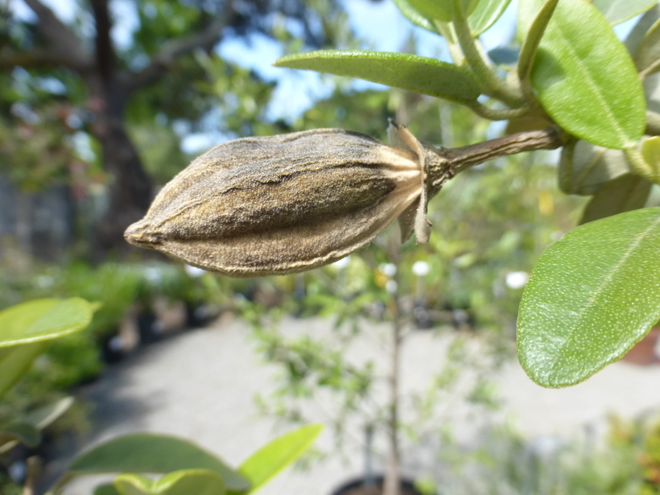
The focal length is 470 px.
Query: depth of the green leaf seen at (392, 71)
A rough figure will do. Say it as you would aloud.
Result: Two inches
Query: Compare the depth of the spot at pixel (557, 276) and the spot at pixel (602, 168). Which is farther?
Result: The spot at pixel (602, 168)
